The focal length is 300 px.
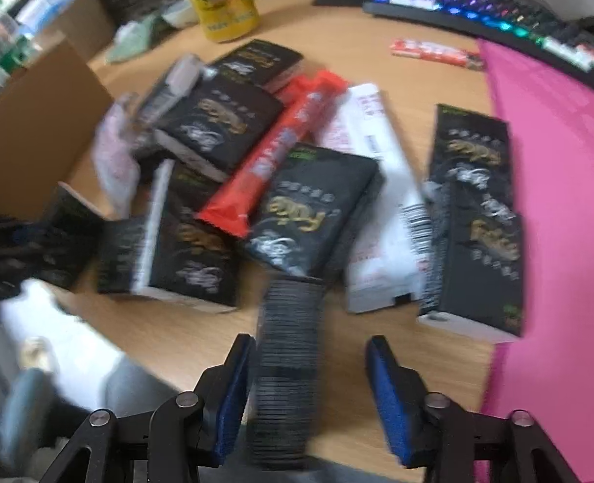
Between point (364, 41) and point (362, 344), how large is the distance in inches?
9.91

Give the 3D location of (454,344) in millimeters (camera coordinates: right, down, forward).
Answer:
(70, 45, 116)

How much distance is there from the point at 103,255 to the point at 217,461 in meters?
0.14

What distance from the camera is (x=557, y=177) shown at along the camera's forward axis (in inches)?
5.30

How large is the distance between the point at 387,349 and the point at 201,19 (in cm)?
33.8

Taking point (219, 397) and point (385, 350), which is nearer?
point (219, 397)

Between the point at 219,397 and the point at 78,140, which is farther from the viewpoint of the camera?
the point at 78,140

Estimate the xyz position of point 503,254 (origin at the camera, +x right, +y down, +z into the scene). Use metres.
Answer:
(0.085, 0.004, 0.103)

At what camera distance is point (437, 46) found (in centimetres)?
19.6

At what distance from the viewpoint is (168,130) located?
135 millimetres

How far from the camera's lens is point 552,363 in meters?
0.10

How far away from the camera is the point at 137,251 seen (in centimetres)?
14.5

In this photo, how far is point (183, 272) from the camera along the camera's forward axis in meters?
0.12

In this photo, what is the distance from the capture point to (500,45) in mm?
199

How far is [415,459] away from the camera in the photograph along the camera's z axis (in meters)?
0.06

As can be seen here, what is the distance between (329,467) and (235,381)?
0.19 meters

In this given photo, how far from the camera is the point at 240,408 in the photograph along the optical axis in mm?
84

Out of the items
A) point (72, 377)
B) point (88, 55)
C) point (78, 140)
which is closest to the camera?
point (78, 140)

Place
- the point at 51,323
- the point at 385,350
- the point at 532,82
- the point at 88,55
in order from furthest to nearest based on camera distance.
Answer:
the point at 51,323 → the point at 88,55 → the point at 532,82 → the point at 385,350

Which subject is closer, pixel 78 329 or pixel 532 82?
pixel 532 82

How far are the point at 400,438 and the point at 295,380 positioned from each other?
0.04 metres

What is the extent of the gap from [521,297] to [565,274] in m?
0.05

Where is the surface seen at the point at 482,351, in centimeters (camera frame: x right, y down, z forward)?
(8.4, 4.9, 11.1)
